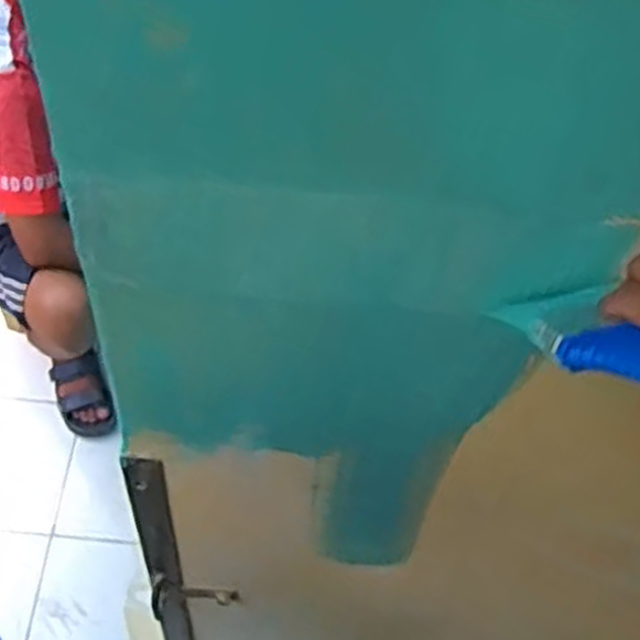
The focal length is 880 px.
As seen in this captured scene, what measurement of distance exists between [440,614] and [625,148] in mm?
642

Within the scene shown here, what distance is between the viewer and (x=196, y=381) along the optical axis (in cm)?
56.2

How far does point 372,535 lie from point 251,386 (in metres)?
0.236

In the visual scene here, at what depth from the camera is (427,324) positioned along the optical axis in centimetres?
49.9

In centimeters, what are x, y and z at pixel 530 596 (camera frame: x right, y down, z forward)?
(20.9, 27.6, 89.5)

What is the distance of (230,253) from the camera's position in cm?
45.8

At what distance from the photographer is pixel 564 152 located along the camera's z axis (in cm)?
39.4

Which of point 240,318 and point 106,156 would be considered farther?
point 240,318

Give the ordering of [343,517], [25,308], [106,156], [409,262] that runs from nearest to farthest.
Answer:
[106,156] < [409,262] < [343,517] < [25,308]

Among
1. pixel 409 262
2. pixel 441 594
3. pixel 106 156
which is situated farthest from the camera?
pixel 441 594

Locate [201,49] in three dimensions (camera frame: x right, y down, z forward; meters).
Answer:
(-0.049, -0.112, 0.360)

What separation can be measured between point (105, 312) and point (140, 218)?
0.284 feet

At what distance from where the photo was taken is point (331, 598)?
87.9cm

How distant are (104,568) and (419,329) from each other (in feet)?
4.173

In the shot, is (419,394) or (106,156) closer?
(106,156)

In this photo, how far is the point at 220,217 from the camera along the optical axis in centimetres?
43.6

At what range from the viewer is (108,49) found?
355 mm

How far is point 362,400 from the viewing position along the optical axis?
57.3cm

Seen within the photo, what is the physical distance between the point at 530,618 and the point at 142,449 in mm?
497

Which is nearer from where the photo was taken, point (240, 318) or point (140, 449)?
point (240, 318)

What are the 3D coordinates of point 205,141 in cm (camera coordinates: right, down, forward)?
(-5.2, -8.1, 39.6)

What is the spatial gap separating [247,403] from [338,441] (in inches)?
2.96

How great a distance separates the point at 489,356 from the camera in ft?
1.696
